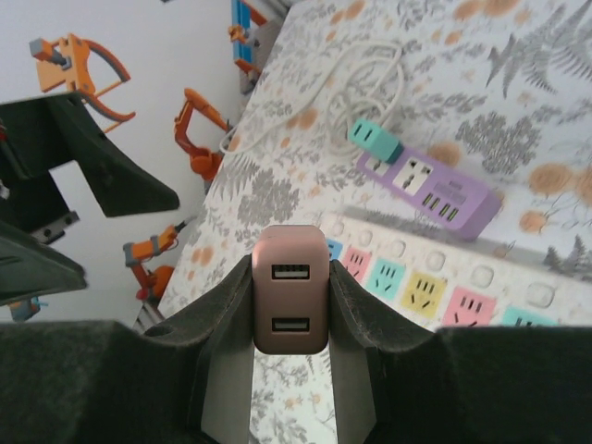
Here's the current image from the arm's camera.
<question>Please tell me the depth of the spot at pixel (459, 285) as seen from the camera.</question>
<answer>Estimated at 29.8 centimeters.</answer>
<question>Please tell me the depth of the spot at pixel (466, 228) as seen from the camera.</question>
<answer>Estimated at 31.8 centimeters.</answer>
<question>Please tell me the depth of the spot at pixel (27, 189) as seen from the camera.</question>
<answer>Estimated at 26.0 centimeters.</answer>
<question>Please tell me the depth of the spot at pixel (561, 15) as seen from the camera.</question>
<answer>Estimated at 34.7 centimeters.</answer>
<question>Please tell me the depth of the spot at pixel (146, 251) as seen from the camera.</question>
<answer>Estimated at 78.2 centimeters.</answer>
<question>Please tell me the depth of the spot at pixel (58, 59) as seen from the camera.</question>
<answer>Estimated at 62.2 centimeters.</answer>
